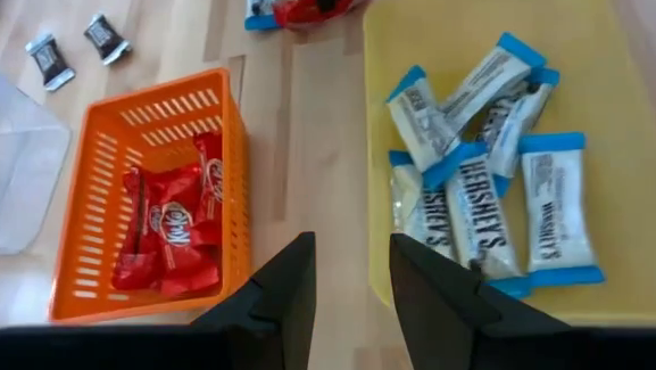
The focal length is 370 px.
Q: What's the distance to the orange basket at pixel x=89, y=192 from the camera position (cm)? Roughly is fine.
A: That's 24 centimeters.
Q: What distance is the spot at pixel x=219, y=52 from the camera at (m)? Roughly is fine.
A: Roughly 0.33 meters.
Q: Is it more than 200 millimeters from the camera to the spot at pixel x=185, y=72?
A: yes
